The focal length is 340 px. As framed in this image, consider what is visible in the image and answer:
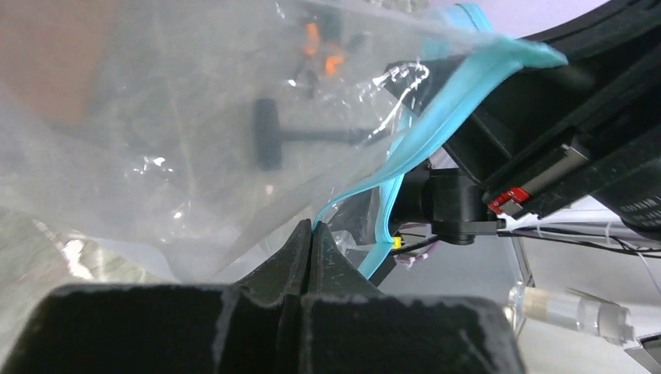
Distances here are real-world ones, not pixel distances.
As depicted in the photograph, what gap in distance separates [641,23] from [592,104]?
0.026 metres

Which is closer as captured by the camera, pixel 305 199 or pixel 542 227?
pixel 305 199

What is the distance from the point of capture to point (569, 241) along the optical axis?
24.36 inches

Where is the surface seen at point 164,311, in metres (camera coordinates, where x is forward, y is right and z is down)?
(0.033, -0.016, 0.012)

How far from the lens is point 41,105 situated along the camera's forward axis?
233 mm

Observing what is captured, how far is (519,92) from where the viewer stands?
0.472ft

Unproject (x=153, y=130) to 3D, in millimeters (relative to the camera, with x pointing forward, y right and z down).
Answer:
(290, -152, -51)

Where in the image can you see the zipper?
(436, 117)

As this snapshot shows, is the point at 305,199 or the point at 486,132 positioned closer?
the point at 486,132

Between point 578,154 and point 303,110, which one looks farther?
point 303,110

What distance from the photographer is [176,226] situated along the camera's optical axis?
0.989 ft

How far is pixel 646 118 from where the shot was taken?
4.42 inches

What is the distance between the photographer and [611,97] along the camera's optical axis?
113mm

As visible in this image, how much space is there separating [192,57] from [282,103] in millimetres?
102

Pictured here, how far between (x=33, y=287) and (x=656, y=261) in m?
0.857

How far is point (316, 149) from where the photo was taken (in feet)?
1.315

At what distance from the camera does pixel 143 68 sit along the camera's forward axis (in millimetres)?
284

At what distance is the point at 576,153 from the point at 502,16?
494 mm
